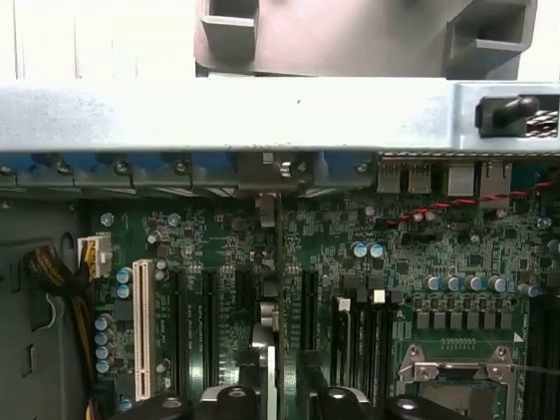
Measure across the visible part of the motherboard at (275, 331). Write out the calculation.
Real size ≈ 27.8 cm
Opposite edges: (95, 338), (539, 322)
Size in pixels = sqrt((539 - 95)^2 + (338 - 322)^2) = 444 px
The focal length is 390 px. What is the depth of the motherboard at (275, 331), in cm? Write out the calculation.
Depth = focal length * real size / size in pixels = 390 * 27.8 / 444 = 24.4 cm
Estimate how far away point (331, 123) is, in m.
0.091
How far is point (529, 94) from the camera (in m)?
0.092
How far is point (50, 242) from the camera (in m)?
0.208
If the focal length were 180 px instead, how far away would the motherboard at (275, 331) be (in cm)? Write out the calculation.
Depth = focal length * real size / size in pixels = 180 * 27.8 / 444 = 11.3 cm
